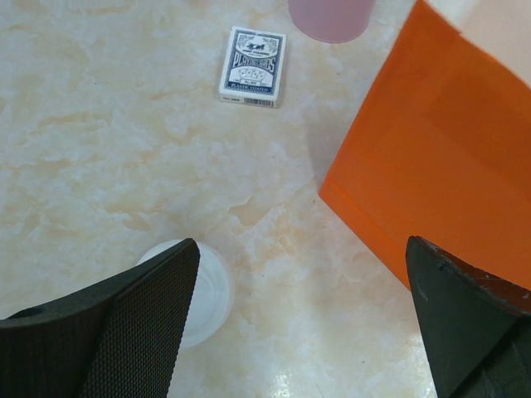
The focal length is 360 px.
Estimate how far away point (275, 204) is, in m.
0.38
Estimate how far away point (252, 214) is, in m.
0.37
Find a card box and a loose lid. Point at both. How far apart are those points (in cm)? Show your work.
Card box: at (252, 65), depth ≈ 40.2 cm
Loose lid: at (205, 290), depth ≈ 30.6 cm
Difference in the image plane ≈ 23.0 cm
Depth difference = 40.2 - 30.6 = 9.6 cm
Straight-line distance = √(difference in the image plane² + depth difference²) = √(23.0² + 9.6²) = 24.9 cm
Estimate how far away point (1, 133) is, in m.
0.37
